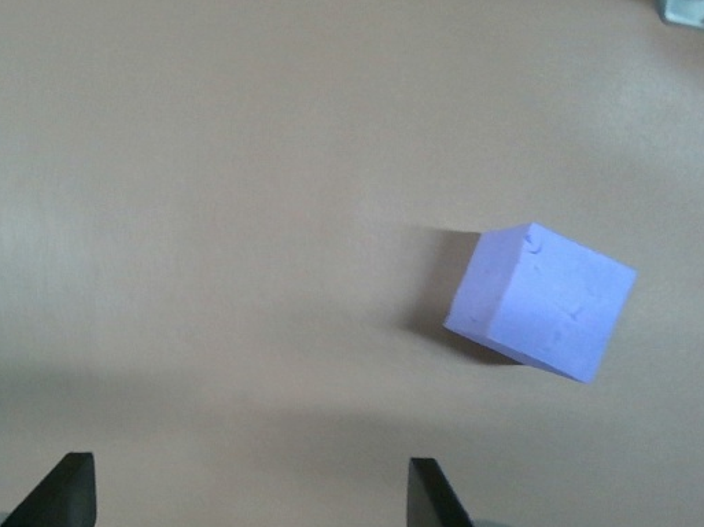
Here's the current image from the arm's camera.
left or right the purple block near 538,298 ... right
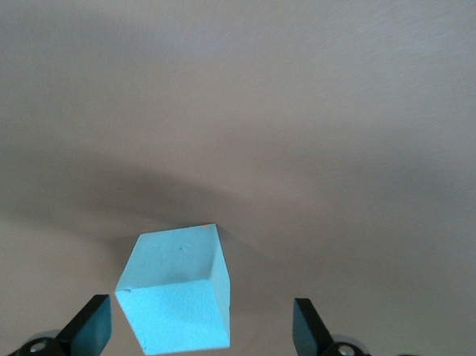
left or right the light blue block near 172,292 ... left
